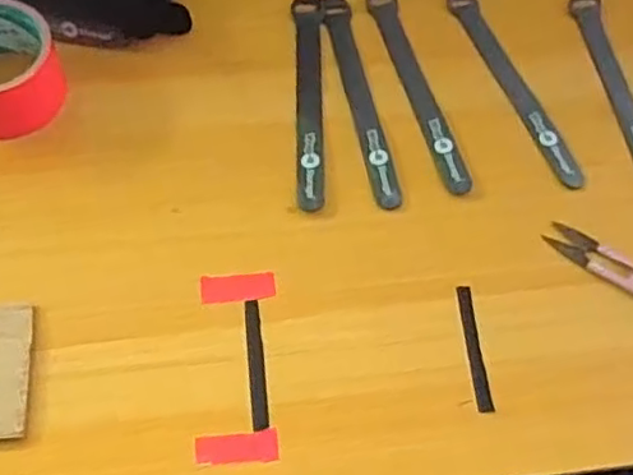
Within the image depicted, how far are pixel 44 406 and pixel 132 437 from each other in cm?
5.7

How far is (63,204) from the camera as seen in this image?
1.613ft

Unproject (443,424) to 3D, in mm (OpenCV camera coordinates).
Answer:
(77, 115, 438)

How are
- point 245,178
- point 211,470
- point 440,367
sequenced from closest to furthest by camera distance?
point 211,470
point 440,367
point 245,178

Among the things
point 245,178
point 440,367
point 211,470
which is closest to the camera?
point 211,470

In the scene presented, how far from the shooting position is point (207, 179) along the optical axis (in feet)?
1.68

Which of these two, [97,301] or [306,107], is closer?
[97,301]

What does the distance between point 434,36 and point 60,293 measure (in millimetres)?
349

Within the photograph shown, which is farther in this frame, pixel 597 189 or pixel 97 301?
pixel 597 189

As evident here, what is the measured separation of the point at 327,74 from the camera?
22.07 inches

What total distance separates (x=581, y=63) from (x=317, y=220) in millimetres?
265

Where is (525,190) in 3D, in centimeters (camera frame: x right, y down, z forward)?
(14.9, -3.3, 52.2)

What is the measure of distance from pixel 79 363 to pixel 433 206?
261 millimetres

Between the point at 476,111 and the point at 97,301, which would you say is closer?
the point at 97,301

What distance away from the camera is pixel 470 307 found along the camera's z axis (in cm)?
47.4

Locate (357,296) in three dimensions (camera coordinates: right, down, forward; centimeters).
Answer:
(2.7, 4.0, 47.2)

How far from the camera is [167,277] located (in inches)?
18.57

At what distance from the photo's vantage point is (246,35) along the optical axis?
1.880 feet

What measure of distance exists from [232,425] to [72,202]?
196mm

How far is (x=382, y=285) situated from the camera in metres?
0.48

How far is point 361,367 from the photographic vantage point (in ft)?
1.48

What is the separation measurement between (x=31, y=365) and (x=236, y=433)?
0.435ft

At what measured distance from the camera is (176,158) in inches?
20.51
